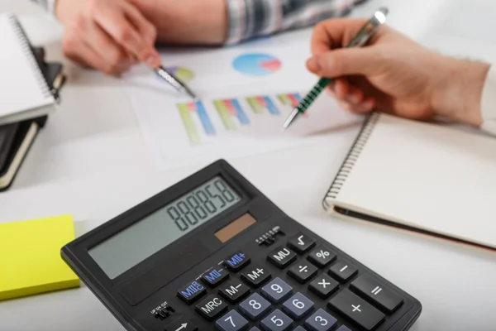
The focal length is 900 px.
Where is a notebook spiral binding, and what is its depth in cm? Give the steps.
Pixel: (351, 157)
Opposite edges: (324, 208), (376, 112)
Size in pixels = √((376 − 324)² + (208 − 112)²) = 109 px
Real size ≈ 9.1 cm
Depth = focal length × real size ÷ size in pixels = 900 × 9.1 ÷ 109 = 75.1 cm
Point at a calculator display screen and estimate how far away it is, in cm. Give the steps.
Pixel: (163, 227)
Opposite edges: (98, 264), (231, 188)
Size in pixels = √((231 − 98)² + (264 − 188)²) = 153 px
Real size ≈ 11.1 cm
Depth = focal length × real size ÷ size in pixels = 900 × 11.1 ÷ 153 = 65.3 cm
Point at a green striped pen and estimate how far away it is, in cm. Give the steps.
Pixel: (326, 81)
Opposite edges: (283, 127), (386, 8)
Size in pixels = √((386 − 283)² + (127 − 8)²) = 157 px
Real size ≈ 14.4 cm
Depth = focal length × real size ÷ size in pixels = 900 × 14.4 ÷ 157 = 82.5 cm
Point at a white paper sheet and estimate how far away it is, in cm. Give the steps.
Pixel: (240, 106)
Opposite edges: (136, 114), (361, 117)
Size in pixels = √((361 − 136)² + (117 − 114)²) = 225 px
Real size ≈ 20.6 cm
Depth = focal length × real size ÷ size in pixels = 900 × 20.6 ÷ 225 = 82.4 cm
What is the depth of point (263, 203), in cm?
67.9
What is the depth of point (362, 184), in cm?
71.6
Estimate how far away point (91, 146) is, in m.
0.774
